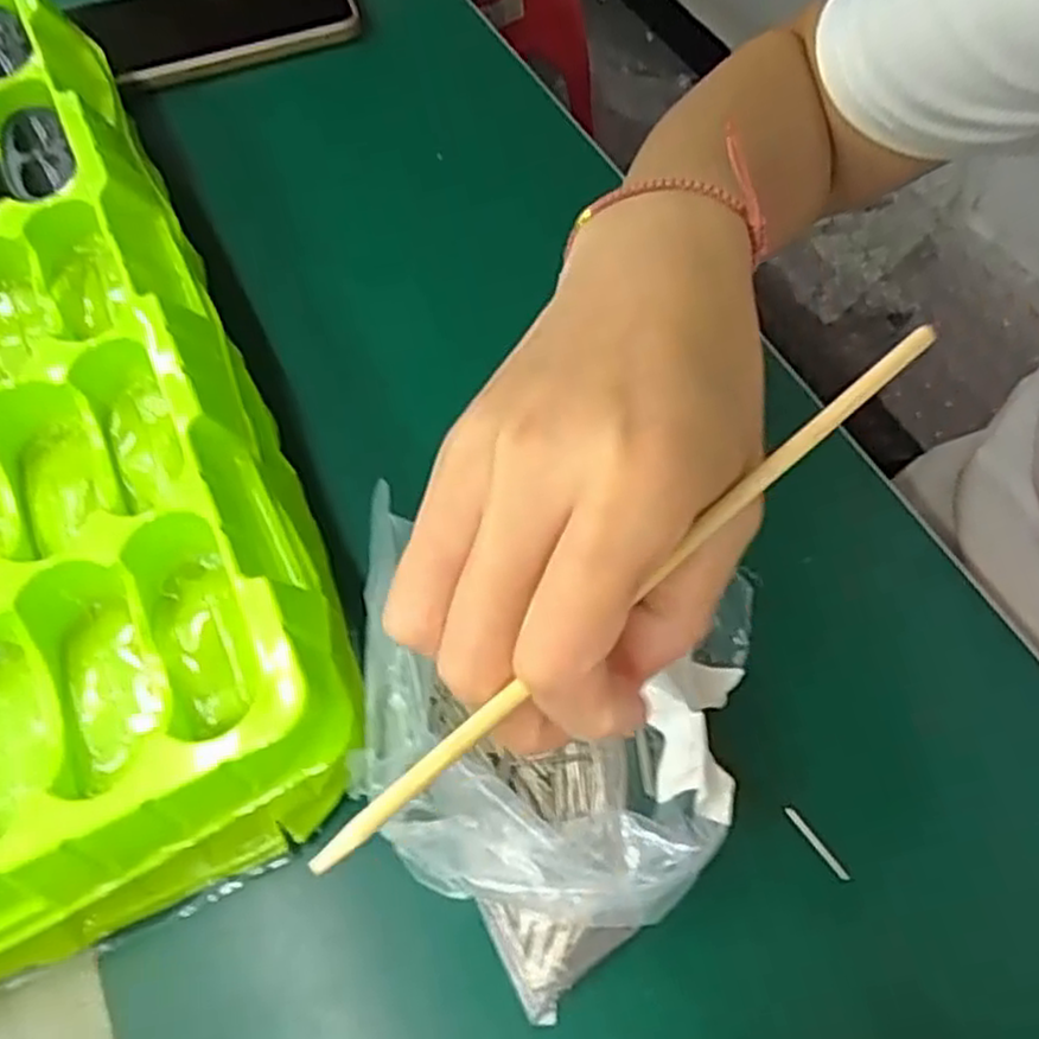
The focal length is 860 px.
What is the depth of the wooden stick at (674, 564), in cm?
19.6
